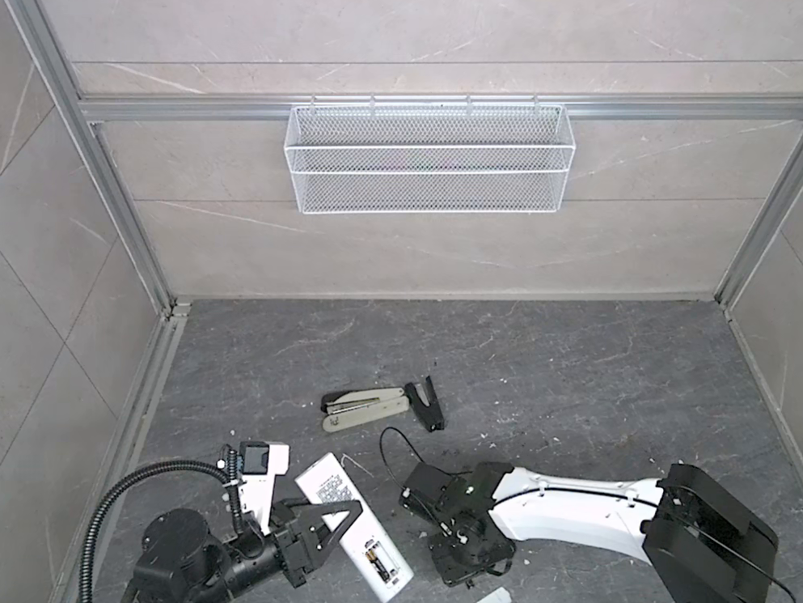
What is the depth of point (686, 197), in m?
1.089
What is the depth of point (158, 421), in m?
1.050
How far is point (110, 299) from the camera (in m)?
1.070
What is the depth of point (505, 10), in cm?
83.5
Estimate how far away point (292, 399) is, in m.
1.074
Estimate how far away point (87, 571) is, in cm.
50.9
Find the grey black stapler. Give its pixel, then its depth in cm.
(344, 408), 103.0 cm
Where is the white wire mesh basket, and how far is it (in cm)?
(335, 167), 89.8 cm
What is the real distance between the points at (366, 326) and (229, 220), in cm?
33.0
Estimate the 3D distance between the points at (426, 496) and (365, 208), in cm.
48.7
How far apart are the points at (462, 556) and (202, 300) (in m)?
0.784
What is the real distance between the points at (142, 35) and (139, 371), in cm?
61.8
